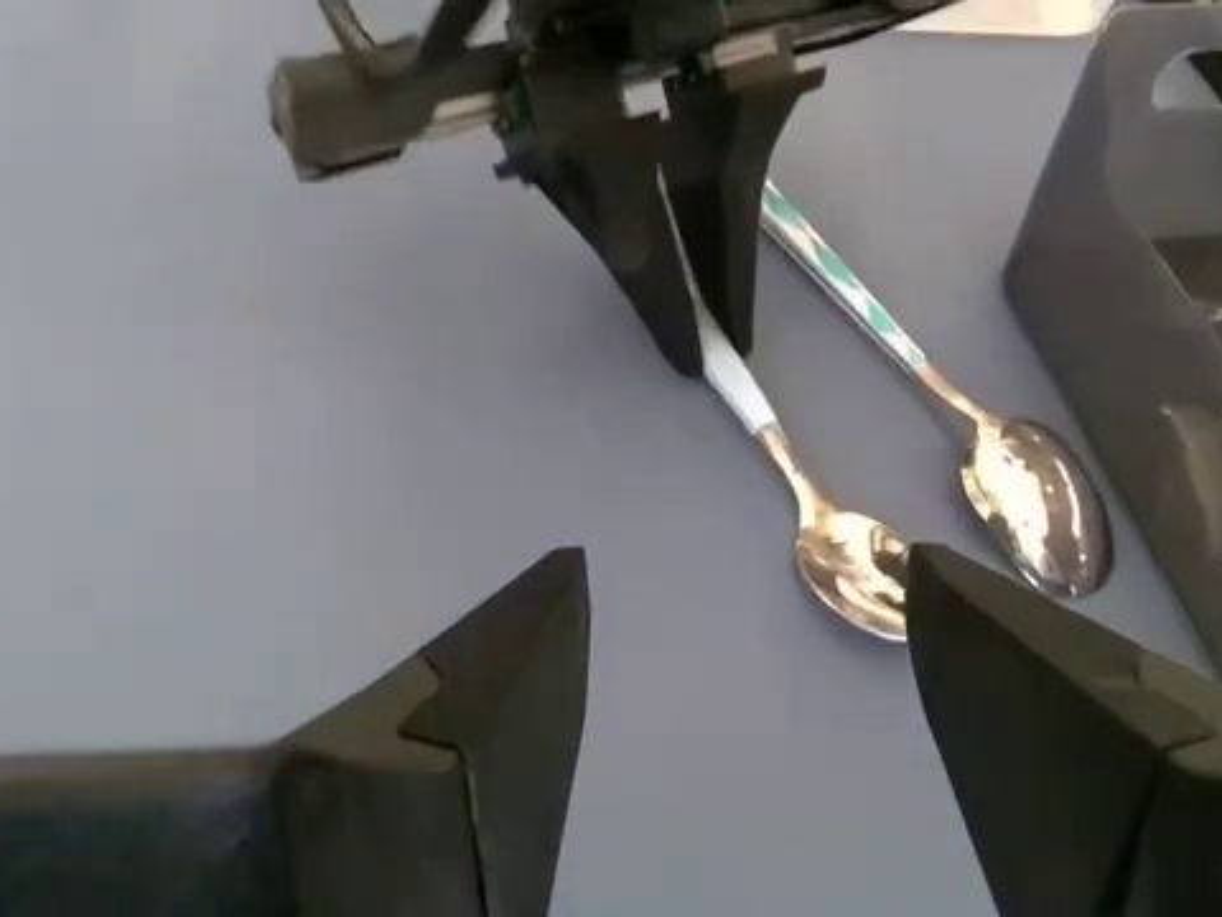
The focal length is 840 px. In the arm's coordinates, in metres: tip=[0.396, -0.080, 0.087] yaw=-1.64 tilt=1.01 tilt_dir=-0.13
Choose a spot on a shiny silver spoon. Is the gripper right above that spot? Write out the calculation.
Shiny silver spoon: pixel (851, 551)
Where the gripper would land: (666, 803)
Offset right in the picture ~ 0.049 m
Offset up in the picture ~ 0.064 m
Picture right, in the arm's axes = (cos(yaw), sin(yaw)) = (cos(-1.64), sin(-1.64)) = (-0.069, -0.998)
Picture up, in the arm's axes = (-sin(yaw), cos(yaw)) = (0.998, -0.069)
Move = offset right * picture right + offset up * picture up = 0.049 * (-0.069, -0.998) + 0.064 * (0.998, -0.069) = (0.060, -0.053) m
New position = tip + move = (0.396, -0.080) + (0.060, -0.053) = (0.456, -0.133) m
Distance to move = sqrt(0.060**2 + (-0.053)**2) = 0.080 m
Lined up (within 0.02 m)? 0.080 >= 0.02, so no
